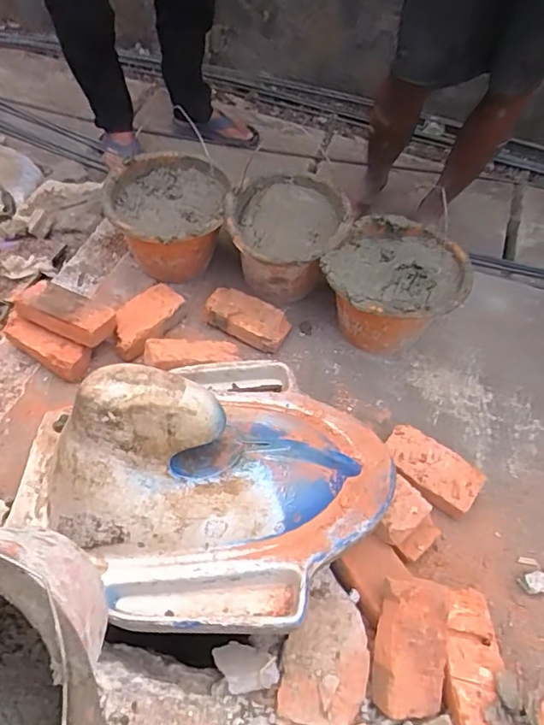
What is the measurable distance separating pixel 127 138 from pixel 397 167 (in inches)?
33.49

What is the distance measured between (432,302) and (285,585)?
0.512 m

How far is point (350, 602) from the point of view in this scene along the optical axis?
723 millimetres

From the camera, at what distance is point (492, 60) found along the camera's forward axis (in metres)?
1.070

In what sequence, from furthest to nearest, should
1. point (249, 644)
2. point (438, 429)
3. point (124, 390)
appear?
point (438, 429) > point (249, 644) > point (124, 390)

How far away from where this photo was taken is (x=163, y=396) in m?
0.584

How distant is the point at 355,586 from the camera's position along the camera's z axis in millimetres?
731

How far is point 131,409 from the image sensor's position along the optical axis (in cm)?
57.3

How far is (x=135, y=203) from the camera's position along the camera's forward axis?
102.2cm

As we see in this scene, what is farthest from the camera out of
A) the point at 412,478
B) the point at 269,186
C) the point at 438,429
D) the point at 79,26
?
the point at 79,26

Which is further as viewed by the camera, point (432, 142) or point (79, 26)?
point (432, 142)

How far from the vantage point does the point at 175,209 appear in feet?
3.397

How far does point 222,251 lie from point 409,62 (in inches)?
20.73

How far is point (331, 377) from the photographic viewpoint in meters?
1.012

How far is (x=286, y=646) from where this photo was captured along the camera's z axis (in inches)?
26.92

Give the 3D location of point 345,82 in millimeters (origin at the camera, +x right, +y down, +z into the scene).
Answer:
(259, -992, 1878)

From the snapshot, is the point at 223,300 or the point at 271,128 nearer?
the point at 223,300

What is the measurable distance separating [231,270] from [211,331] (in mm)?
183

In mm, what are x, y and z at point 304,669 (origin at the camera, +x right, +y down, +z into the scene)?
(41, 387, 667)

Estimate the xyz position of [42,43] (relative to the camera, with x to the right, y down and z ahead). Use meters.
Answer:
(-0.882, -1.226, 2.035)

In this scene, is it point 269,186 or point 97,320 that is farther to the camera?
point 269,186

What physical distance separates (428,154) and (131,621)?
5.976ft

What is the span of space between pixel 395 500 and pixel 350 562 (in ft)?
0.362
